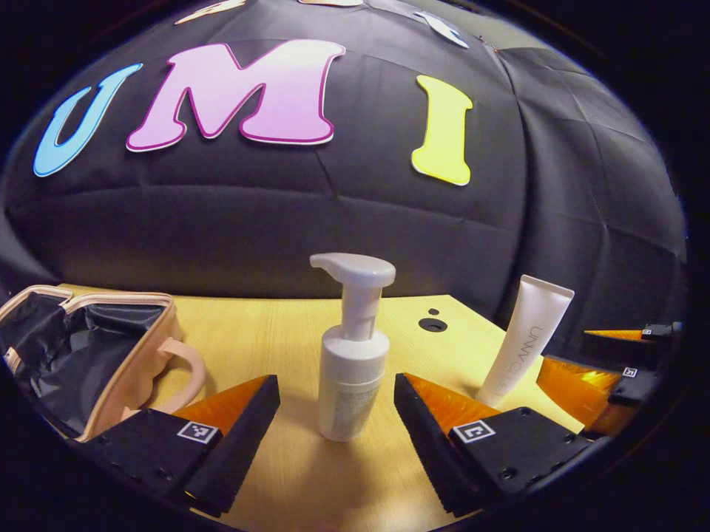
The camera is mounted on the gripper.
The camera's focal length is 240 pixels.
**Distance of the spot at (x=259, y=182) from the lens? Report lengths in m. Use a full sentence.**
The camera is separated from the spot at (x=259, y=182) by 0.348 meters.

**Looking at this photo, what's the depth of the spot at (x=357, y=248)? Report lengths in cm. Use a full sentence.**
The spot at (x=357, y=248) sits 46.1 centimeters from the camera.

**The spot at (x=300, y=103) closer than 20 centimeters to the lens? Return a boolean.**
false

